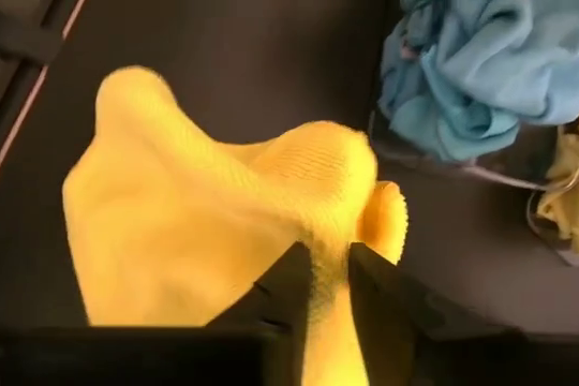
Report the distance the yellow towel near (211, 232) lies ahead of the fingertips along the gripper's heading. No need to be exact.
1 cm
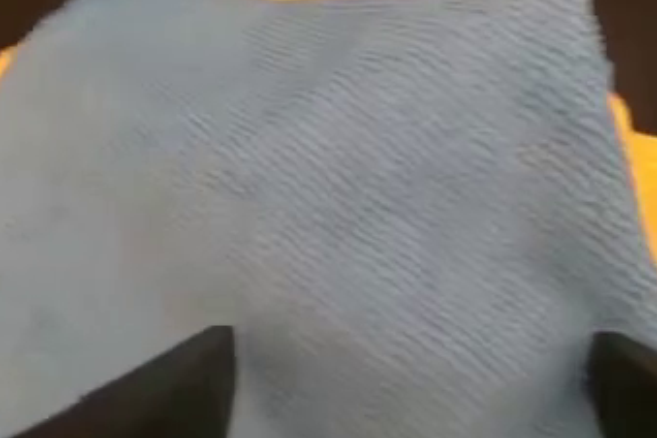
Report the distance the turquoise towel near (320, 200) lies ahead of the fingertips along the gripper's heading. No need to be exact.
1 cm
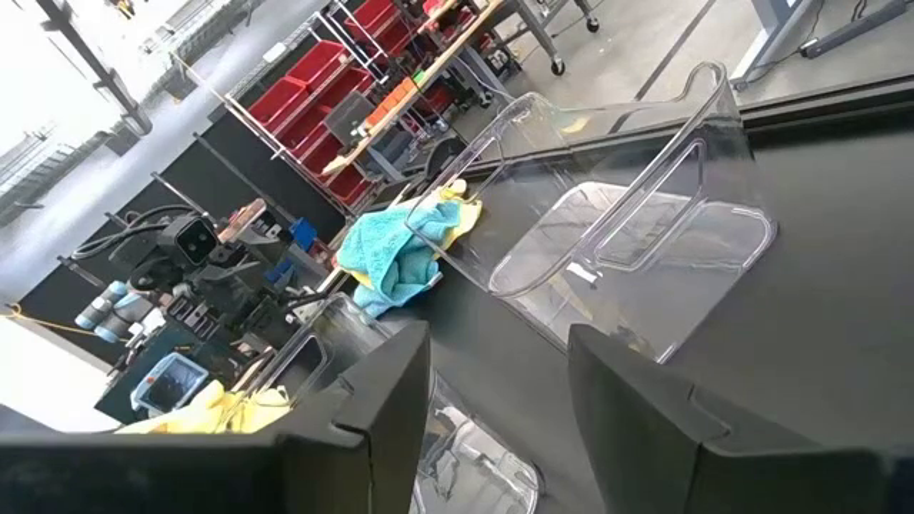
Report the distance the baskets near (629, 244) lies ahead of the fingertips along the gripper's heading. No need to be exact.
15 cm
